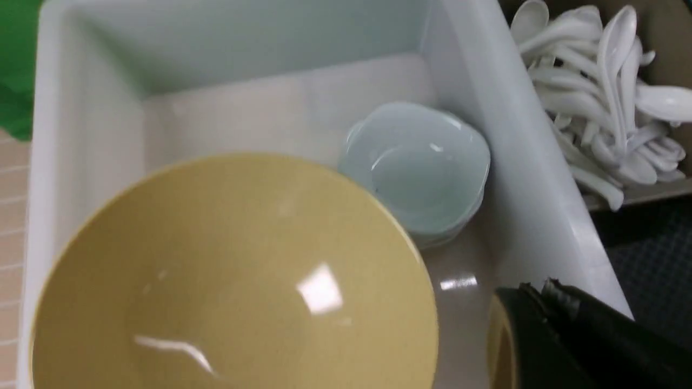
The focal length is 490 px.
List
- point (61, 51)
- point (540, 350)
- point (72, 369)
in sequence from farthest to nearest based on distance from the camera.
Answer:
point (61, 51) > point (72, 369) > point (540, 350)

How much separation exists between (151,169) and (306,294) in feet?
0.893

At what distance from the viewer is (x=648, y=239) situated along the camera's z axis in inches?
19.49

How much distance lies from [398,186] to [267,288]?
161 millimetres

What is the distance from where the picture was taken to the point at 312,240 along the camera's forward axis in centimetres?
34.4

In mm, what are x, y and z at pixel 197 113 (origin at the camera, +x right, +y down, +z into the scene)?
(-175, -101, 568)

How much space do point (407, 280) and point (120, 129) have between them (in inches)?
13.96

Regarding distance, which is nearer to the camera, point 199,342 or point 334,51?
point 199,342

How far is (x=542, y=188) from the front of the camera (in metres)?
0.373

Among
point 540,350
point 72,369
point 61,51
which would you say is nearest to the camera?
point 540,350

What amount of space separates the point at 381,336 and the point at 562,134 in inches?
12.06

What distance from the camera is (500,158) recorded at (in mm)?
429

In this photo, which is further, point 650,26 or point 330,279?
point 650,26

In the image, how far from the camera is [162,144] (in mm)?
553

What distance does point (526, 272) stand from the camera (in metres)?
0.419

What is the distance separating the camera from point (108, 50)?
0.499 metres

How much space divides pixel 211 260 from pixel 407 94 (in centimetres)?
31.9

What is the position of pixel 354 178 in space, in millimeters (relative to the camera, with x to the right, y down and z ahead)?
(6, -20, 441)

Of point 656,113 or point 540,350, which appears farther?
point 656,113

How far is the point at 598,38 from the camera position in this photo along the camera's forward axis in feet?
1.651

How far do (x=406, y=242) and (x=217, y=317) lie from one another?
0.473 ft

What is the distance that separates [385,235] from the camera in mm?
314

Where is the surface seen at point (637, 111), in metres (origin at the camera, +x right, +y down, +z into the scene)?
(0.289, -0.089, 0.490)
